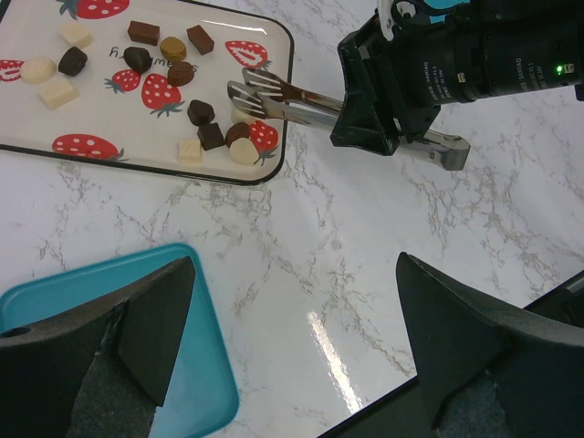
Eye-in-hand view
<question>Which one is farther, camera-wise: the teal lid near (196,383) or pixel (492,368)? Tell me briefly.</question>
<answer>The teal lid near (196,383).</answer>
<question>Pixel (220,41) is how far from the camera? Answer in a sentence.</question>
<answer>That's 485 mm.</answer>
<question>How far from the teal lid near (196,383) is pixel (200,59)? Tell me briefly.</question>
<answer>approx 391 mm</answer>
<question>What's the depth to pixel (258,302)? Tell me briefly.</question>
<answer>Around 381 mm.</answer>
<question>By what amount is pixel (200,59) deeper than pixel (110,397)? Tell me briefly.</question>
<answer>384 mm behind.</answer>
